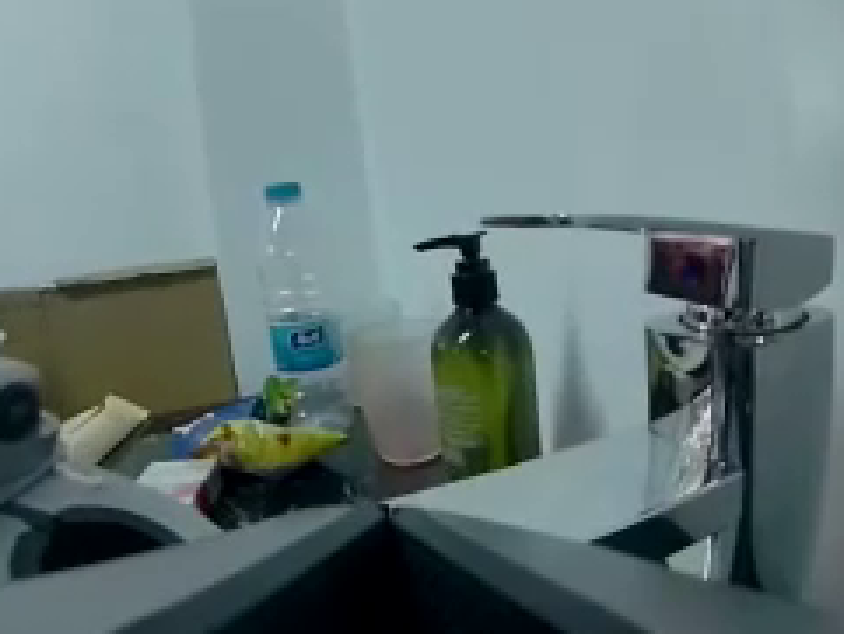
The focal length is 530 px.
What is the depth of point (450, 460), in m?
0.29
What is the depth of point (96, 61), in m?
0.83
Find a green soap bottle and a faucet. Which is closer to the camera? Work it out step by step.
Green soap bottle: pixel (478, 355), depth ≈ 27.8 cm
Faucet: pixel (744, 352), depth ≈ 12.0 cm
Comparison: 12.0 < 27.8
Closer: faucet
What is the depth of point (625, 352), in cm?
27.5
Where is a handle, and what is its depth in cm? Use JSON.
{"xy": [737, 267], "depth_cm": 11.8}
